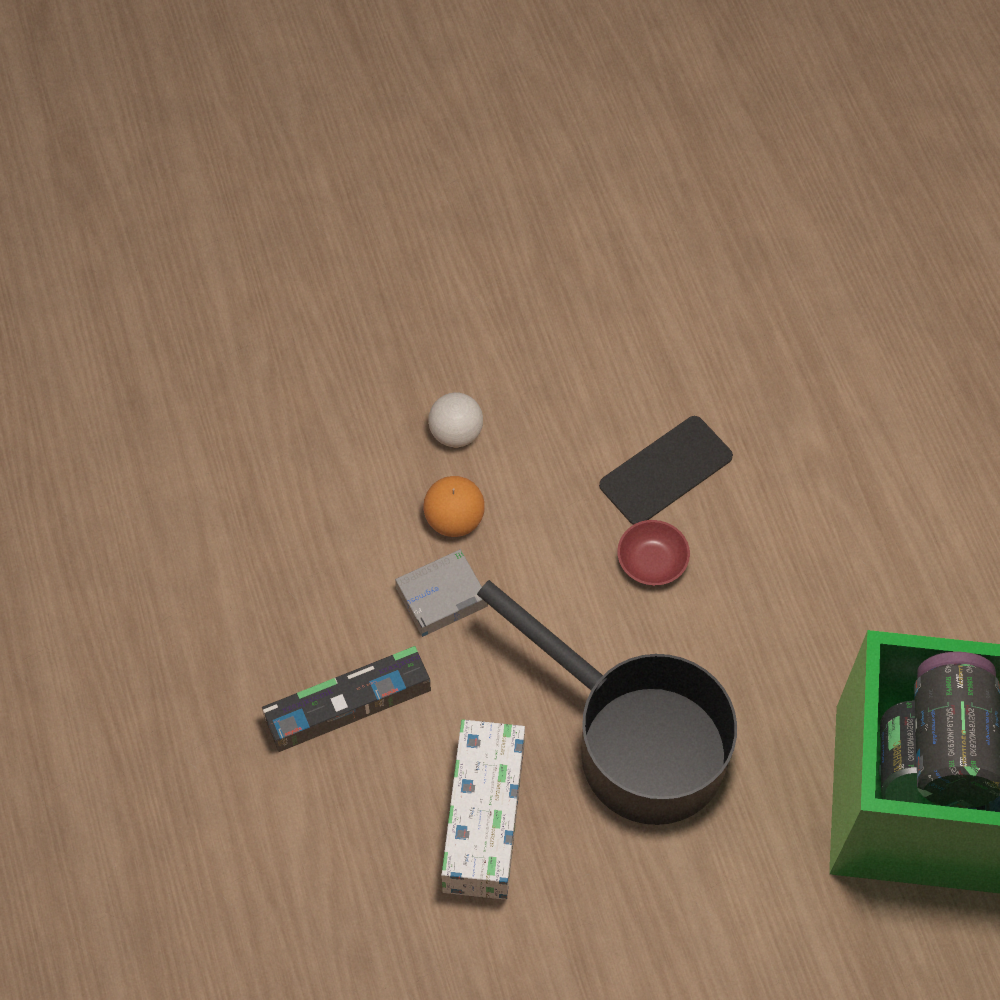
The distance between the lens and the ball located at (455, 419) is 2.49 m.
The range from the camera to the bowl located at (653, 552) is 2.47 m.
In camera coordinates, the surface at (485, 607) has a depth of 2.44 m.
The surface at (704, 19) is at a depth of 2.85 m.
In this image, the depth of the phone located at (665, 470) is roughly 2.52 m.
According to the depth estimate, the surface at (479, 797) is 2.26 m from the camera.
